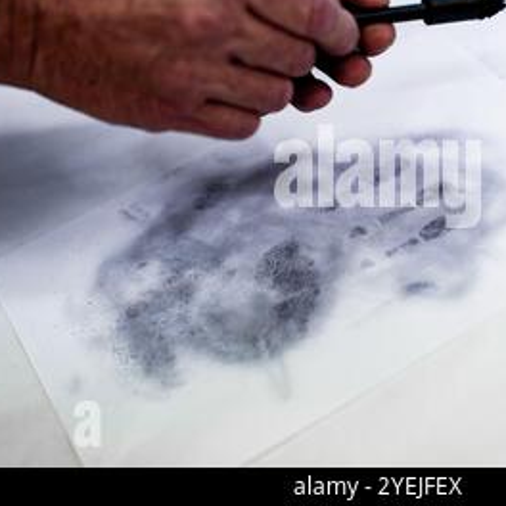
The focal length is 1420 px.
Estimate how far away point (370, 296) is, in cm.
58.7
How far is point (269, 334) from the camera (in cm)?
58.2
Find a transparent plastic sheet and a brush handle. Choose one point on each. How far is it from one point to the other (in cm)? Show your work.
Transparent plastic sheet: pixel (229, 236), depth: about 62.1 cm
Brush handle: pixel (390, 16), depth: about 61.0 cm
Offset across the image: about 11.8 cm
Depth offset = 62.1 - 61.0 = 1.1 cm
Distance = sqrt(offset across the image^2 + depth offset^2) = sqrt(11.8^2 + 1.1^2) = 11.9 cm
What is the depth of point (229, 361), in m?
0.576
